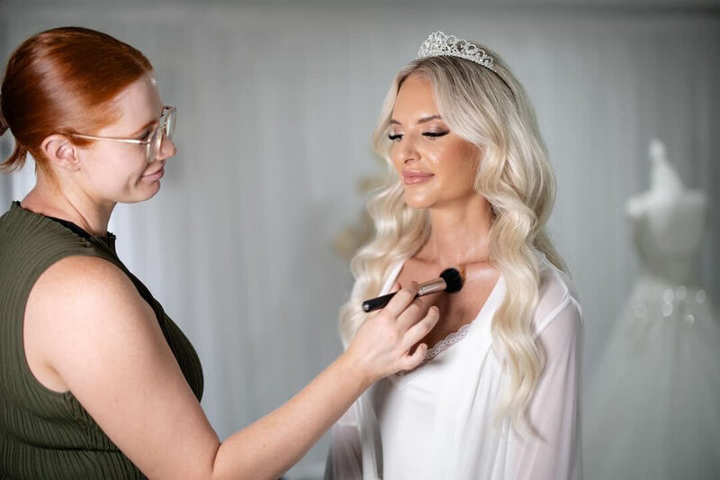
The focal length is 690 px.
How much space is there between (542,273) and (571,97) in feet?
9.63

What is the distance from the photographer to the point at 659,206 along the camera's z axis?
169 inches

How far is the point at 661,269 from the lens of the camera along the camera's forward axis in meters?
4.21

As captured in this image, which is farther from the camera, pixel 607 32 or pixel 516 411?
pixel 607 32

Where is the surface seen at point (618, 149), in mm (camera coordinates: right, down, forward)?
(1612, -561, 4301)

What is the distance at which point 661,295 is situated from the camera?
4.15 m

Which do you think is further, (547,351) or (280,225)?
(280,225)

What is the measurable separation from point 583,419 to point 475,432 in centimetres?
251

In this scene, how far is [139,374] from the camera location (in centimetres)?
101

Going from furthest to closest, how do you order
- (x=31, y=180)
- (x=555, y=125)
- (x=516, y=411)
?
1. (x=555, y=125)
2. (x=31, y=180)
3. (x=516, y=411)

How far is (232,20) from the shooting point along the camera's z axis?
3.72 meters

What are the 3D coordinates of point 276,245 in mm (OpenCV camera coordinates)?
(-463, 30, 3840)

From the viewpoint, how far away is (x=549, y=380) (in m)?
1.47

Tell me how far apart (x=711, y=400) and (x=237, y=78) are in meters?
3.16

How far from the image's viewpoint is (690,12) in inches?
170

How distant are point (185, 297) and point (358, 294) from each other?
2.04 m

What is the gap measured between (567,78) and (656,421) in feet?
6.74

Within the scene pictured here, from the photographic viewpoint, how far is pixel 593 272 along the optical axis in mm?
4344

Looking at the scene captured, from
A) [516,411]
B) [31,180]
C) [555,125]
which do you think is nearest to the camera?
[516,411]

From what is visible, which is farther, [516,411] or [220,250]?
[220,250]

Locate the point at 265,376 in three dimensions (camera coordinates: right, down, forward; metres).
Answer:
(-0.53, 0.77, 3.87)

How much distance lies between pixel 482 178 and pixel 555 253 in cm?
30

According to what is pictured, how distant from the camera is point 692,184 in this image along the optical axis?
4.35 meters
